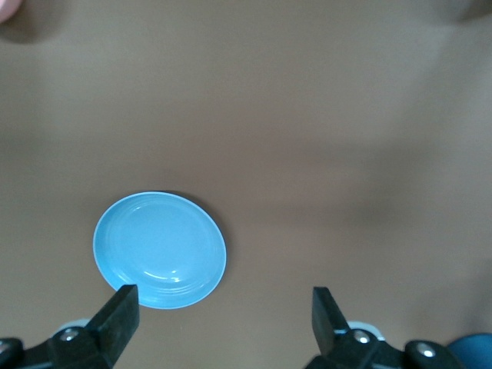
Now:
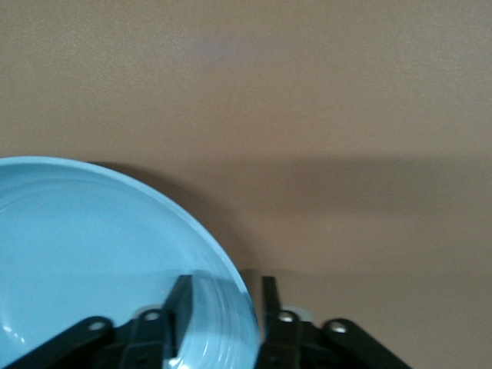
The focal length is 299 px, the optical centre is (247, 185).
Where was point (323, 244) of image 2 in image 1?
[251, 219]
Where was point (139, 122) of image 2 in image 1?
[185, 176]
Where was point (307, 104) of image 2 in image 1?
[244, 171]
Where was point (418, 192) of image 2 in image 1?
[284, 201]
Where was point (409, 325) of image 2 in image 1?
[284, 249]
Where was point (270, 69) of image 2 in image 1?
[230, 160]
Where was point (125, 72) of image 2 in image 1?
[181, 160]
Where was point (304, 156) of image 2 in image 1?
[243, 188]
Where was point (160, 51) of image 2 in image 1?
[193, 154]
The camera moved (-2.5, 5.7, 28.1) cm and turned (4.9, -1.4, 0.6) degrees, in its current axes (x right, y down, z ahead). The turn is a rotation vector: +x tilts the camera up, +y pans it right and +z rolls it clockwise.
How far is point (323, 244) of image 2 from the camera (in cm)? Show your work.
Match in image 1: (251, 219)
Lens distortion: small
Corrected for the turn = (251, 219) rotated by (-4.9, 1.4, -0.6) degrees = (259, 245)
Shift in x = 259 - 323 = -64 px
Pixels from centre = 259 - 247 = 12 px
Depth = (focal length · move right - pixels from centre · move ahead) / shift = (299 · (-2.5) - 12 · 28.1) / (-64) = (-747.5 - 337.2) / (-64) = -1084.7 / (-64) = 16.9 cm
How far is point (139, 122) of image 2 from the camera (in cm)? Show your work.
Match in image 1: (185, 176)
Lens distortion: small
Corrected for the turn = (185, 176) rotated by (-4.9, 1.4, -0.6) degrees = (193, 202)
Shift in y = 202 - 122 = 80 px
Pixels from centre = 202 - 185 = 17 px
Depth = (focal length · move down - pixels from centre · move ahead) / shift = (299 · 5.7 - 17 · 28.1) / 80 = (1704.3 - 477.7) / 80 = 1226.6 / 80 = 15.3 cm
